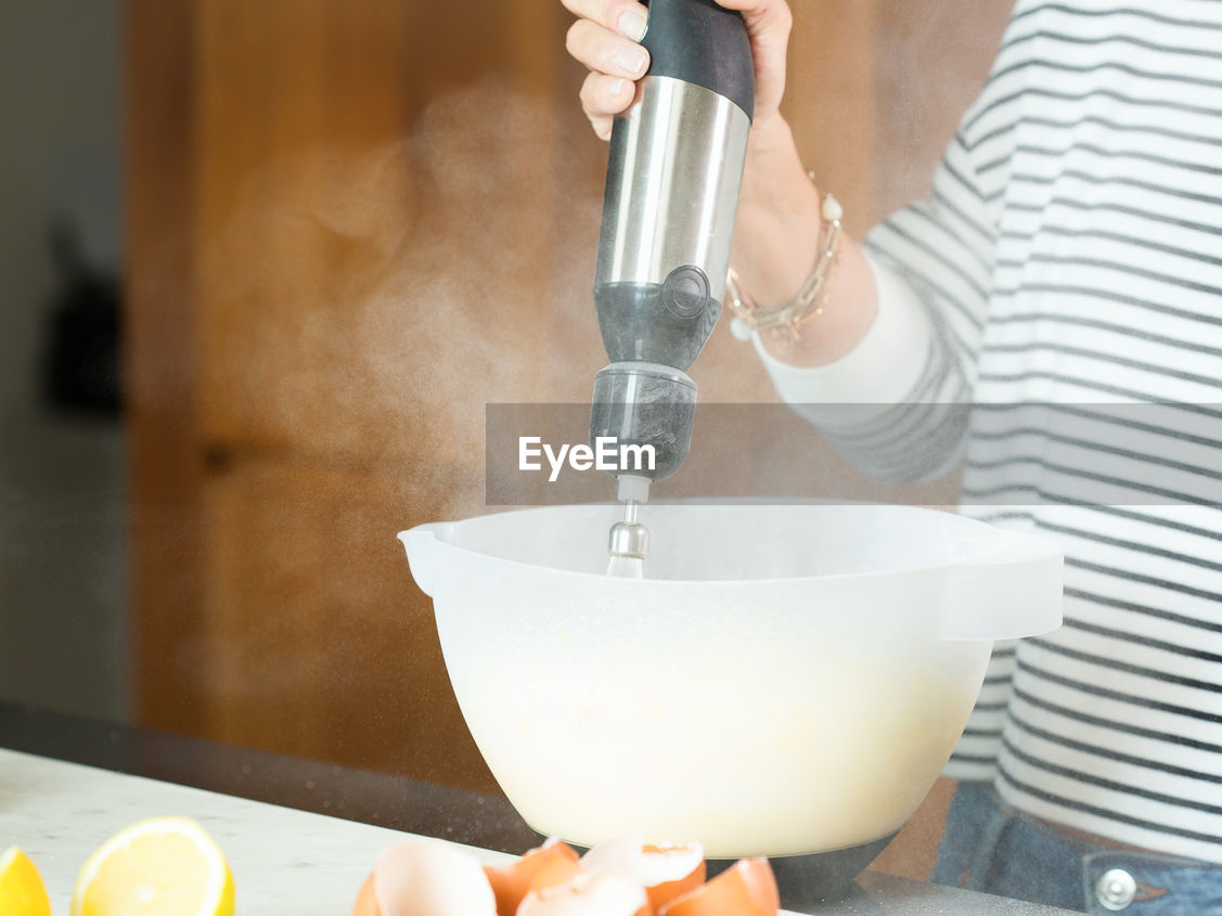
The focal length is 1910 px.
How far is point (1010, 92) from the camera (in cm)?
98.3
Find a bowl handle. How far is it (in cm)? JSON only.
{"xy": [1004, 598], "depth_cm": 73.5}
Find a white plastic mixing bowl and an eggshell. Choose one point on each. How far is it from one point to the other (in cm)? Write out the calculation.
White plastic mixing bowl: at (728, 663), depth ~ 72.0 cm
Eggshell: at (650, 866), depth ~ 67.3 cm
Gap in the image plane ~ 7.2 cm
Depth gap = 72.0 - 67.3 = 4.7 cm
Distance = sqrt(gap in the image plane**2 + depth gap**2) = sqrt(7.2**2 + 4.7**2) = 8.6 cm
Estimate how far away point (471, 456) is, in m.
1.096
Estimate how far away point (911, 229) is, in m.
1.014
